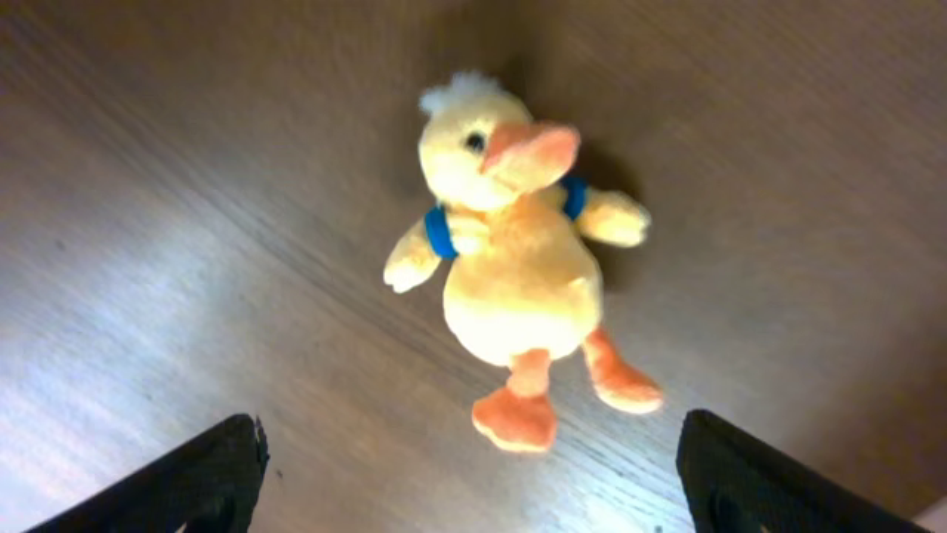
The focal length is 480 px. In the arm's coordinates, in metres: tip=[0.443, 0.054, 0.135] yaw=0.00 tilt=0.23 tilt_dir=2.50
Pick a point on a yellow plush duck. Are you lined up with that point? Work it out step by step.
Yellow plush duck: at (508, 221)
Where the gripper would land: (515, 288)
Gap right in the image: about -0.005 m
Gap up in the image: about 0.022 m
Image right, in the arm's axes = (cos(yaw), sin(yaw)) = (cos(0.00), sin(0.00)) = (1.000, 0.000)
Image up, in the arm's axes = (-sin(yaw), cos(yaw)) = (0.000, 1.000)
Move = gap right * image right + gap up * image up = -0.005 * (1.000, 0.000) + 0.022 * (0.000, 1.000) = (-0.005, 0.022) m
Goal = tip + move = (0.443, 0.054) + (-0.005, 0.022) = (0.438, 0.076) m
Length of the move = sqrt((-0.005)^2 + 0.022^2) = 0.023 m
Lined up (within 0.02 m)? 0.023 >= 0.02, so no
